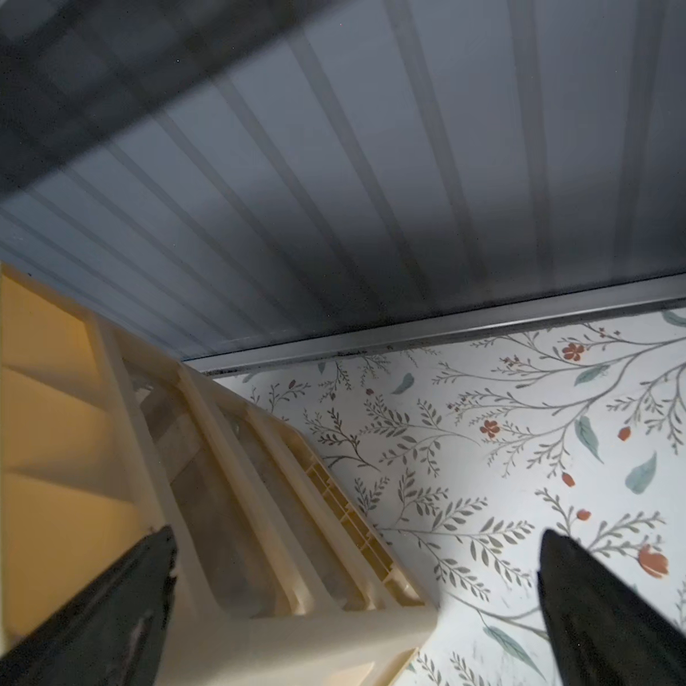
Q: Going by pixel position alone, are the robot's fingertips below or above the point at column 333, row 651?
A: above
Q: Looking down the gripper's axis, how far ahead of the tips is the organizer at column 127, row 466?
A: 6.3 cm
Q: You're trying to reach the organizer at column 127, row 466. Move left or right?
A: left
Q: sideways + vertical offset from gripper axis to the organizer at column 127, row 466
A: left 10.3 cm, down 3.4 cm
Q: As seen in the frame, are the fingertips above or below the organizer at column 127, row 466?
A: below
